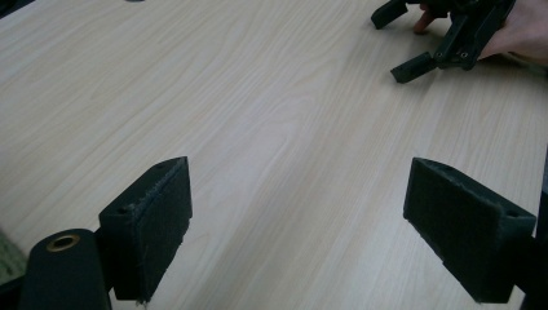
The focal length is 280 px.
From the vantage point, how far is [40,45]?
31.8 centimetres

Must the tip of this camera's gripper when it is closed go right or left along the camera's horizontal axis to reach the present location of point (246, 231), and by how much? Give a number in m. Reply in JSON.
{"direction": "left", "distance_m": 0.032}

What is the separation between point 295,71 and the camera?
0.318 meters

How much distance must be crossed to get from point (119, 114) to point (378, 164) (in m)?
0.256

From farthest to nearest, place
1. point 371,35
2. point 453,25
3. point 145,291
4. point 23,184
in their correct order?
point 371,35 → point 453,25 → point 23,184 → point 145,291

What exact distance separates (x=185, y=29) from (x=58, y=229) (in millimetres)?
255

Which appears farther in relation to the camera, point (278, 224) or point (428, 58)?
point (428, 58)

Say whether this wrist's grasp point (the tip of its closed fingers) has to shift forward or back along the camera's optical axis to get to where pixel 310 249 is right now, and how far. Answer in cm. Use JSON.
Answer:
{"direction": "forward", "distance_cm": 11.1}

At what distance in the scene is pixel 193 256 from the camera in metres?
0.216

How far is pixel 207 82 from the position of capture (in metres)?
0.303

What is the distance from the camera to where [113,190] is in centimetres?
23.8

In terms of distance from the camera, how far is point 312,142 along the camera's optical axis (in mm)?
273

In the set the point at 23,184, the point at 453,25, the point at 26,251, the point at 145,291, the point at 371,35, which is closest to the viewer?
the point at 145,291

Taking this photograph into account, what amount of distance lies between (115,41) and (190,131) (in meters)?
0.162

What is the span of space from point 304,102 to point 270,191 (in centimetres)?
10.7

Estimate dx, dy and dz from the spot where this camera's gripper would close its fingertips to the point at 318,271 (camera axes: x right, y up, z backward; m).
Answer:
(0.025, -0.083, -0.103)

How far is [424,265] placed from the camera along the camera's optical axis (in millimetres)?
223

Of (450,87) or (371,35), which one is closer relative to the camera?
(450,87)

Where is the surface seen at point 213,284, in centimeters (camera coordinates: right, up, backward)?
(-4.5, -9.6, -20.8)

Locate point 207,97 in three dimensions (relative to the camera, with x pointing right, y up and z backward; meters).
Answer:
(-0.070, 0.060, -0.292)

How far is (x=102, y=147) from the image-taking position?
258 millimetres

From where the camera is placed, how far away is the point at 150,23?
345 millimetres

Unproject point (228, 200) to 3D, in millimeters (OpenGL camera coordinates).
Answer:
(-39, -39, -239)

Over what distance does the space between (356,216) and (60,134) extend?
0.923 feet

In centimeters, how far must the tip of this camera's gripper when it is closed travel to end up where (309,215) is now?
13.3

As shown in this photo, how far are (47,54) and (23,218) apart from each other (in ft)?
0.635

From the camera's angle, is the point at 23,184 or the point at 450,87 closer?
the point at 23,184
